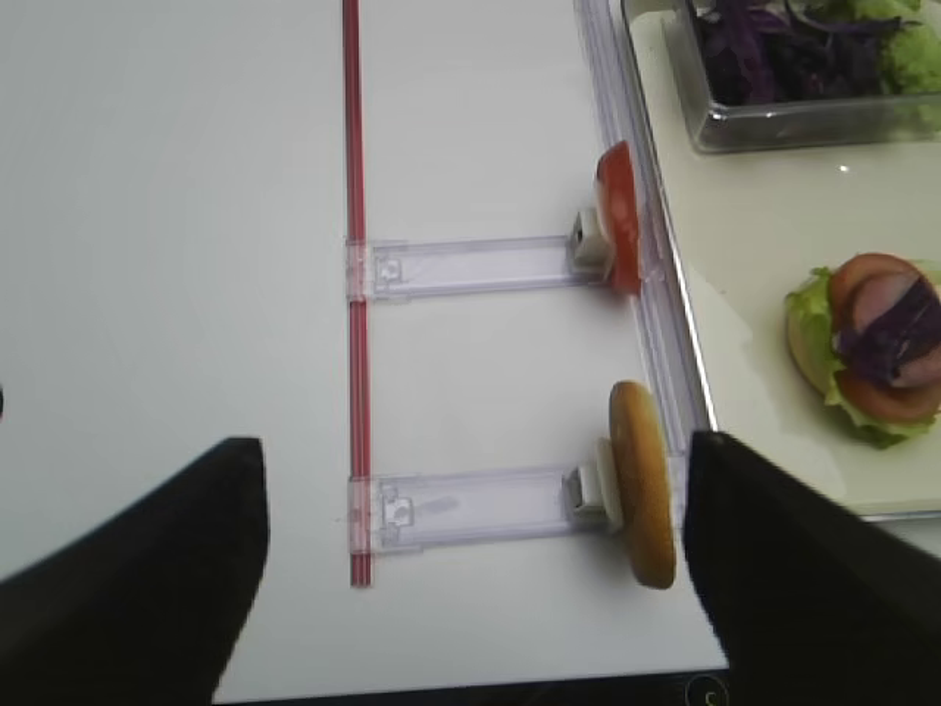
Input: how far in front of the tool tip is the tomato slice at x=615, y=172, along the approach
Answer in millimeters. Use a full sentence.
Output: Ignoring sideways offset, the tomato slice at x=615, y=172 is ahead of the fingertips along the tool axis by 285 mm.
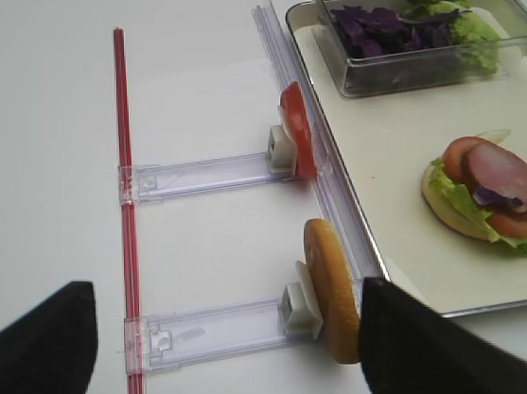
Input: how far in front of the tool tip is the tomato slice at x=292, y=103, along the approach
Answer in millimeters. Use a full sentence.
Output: Ignoring sideways offset, the tomato slice at x=292, y=103 is ahead of the fingertips along the tool axis by 277 mm.
